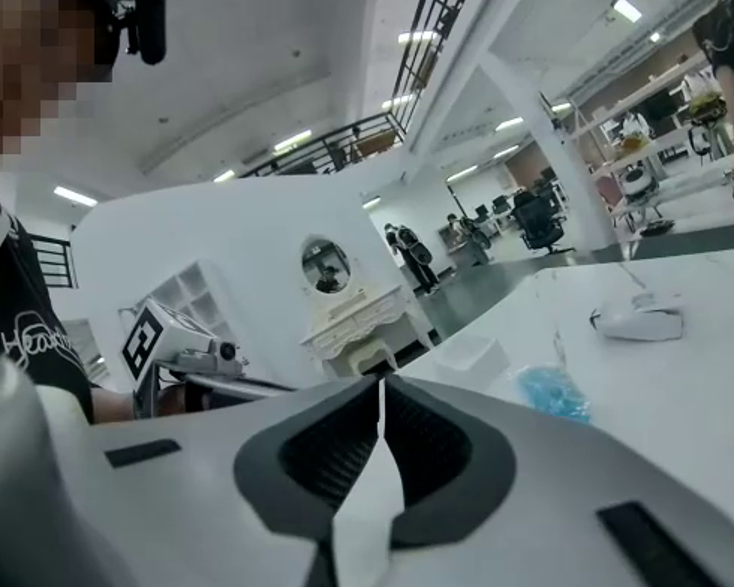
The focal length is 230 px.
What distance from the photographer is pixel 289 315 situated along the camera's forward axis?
2.22 meters

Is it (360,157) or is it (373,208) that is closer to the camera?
(360,157)

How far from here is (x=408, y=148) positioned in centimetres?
379.7

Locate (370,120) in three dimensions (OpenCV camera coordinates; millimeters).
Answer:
(31, -3469, 3792)

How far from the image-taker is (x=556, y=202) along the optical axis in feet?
13.91

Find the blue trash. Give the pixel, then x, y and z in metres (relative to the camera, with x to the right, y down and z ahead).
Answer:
[553, 393], at (0.229, 0.132, 0.225)

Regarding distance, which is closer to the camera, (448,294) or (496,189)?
(448,294)

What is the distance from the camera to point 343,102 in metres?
5.08

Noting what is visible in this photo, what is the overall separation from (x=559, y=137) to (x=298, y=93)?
6.07m

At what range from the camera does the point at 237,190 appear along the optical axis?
6.938 ft

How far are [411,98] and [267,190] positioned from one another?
3179 mm

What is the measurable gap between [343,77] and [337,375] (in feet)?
21.01

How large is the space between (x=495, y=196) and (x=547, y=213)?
3259 mm

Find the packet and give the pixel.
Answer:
(638, 321)

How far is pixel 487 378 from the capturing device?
1.051 feet

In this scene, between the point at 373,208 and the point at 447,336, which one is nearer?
the point at 447,336

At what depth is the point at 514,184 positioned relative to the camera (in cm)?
546.2

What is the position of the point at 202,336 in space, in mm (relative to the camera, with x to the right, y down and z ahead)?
(-158, 44, 196)

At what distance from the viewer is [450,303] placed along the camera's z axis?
10.466 feet
